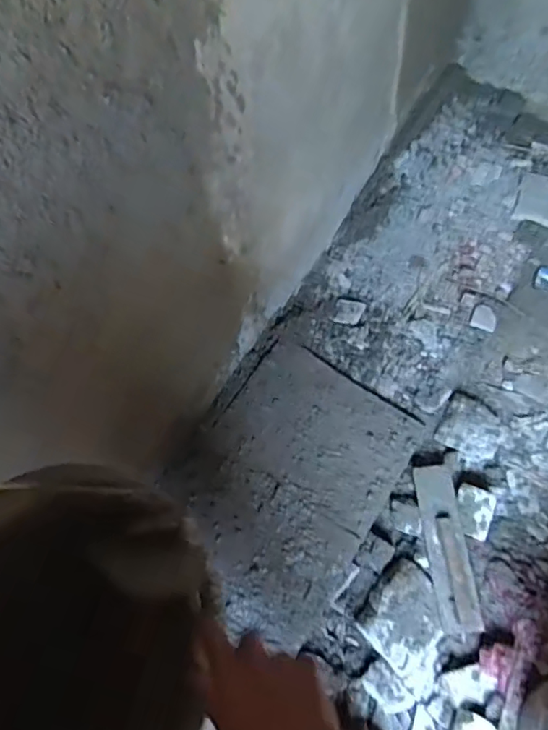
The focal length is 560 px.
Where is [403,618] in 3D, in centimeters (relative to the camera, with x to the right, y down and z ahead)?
(31.8, 62.1, 136.9)

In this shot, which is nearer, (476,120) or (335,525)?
(335,525)

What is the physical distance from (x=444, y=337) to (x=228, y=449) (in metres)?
0.779

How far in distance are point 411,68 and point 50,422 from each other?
6.734ft

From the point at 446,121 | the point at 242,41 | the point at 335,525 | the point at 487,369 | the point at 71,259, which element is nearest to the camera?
the point at 71,259

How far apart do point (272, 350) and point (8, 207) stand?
108.7cm

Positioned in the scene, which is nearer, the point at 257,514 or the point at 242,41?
the point at 242,41

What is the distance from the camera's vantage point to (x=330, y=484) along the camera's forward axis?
59.42 inches

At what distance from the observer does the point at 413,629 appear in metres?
1.369

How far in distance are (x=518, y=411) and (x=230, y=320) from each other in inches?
35.13

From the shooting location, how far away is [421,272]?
1.918 m

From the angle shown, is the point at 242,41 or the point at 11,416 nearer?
the point at 11,416

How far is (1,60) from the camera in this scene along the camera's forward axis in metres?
0.591

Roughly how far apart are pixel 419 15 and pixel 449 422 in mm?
1539

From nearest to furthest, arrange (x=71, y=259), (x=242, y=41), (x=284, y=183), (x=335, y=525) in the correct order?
(x=71, y=259) < (x=242, y=41) < (x=284, y=183) < (x=335, y=525)

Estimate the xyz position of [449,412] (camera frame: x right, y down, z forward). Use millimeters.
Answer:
(507, 137, 1614)

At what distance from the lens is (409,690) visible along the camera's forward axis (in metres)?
1.339

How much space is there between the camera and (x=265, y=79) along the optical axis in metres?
1.044

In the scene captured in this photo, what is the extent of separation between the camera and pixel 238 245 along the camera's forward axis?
1257mm

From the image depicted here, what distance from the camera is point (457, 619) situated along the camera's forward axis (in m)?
1.345

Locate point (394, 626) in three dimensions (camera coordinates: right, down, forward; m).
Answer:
(0.294, 0.637, 1.361)

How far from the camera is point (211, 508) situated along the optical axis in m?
1.484

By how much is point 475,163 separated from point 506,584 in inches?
58.23
